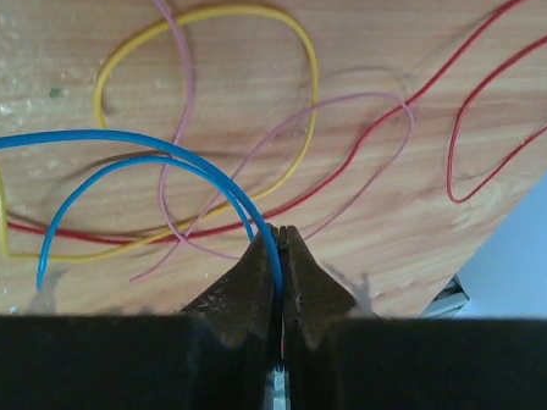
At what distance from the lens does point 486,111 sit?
204 millimetres

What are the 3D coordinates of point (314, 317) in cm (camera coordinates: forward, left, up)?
(7.9, -0.7, -1.8)

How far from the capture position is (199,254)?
19.9 cm

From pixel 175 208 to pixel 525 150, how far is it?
0.636ft

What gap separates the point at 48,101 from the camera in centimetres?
11.5

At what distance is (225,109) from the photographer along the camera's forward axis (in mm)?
141

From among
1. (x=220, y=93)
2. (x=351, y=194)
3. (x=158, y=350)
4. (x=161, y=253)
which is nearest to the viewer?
(x=158, y=350)

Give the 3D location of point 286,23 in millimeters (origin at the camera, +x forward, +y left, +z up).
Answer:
(126, -3, 49)

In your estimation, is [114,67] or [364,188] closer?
[114,67]

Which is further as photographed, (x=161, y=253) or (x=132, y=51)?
(x=161, y=253)

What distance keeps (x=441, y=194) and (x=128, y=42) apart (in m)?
0.191

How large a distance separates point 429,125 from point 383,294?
0.579 ft

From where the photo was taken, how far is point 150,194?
158 millimetres

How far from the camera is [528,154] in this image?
0.841 feet

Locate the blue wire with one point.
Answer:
(127, 137)

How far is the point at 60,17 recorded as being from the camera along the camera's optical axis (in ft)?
0.330

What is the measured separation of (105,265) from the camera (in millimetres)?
179

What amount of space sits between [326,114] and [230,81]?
0.138 ft
